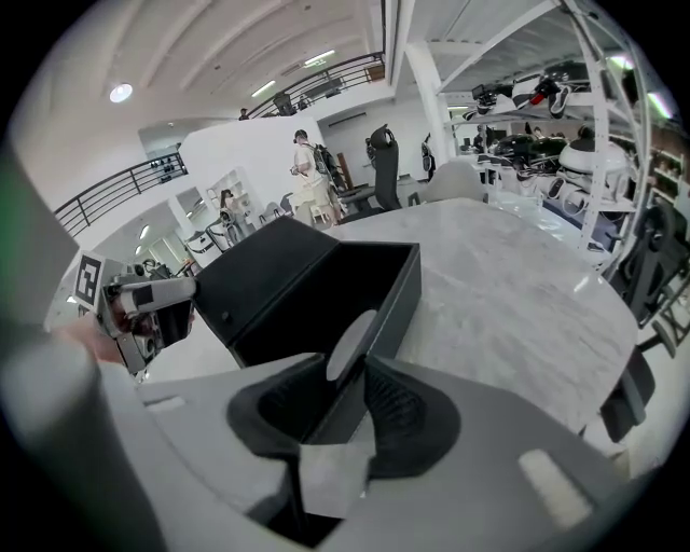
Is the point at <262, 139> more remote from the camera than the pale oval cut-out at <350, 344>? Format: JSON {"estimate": true}
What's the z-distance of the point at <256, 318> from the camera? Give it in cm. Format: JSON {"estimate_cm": 15.9}
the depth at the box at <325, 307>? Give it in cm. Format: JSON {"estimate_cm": 23.7}
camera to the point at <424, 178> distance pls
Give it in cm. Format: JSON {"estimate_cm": 458.1}
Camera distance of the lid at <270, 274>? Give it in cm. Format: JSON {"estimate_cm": 19.4}
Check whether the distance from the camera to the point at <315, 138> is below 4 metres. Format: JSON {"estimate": true}
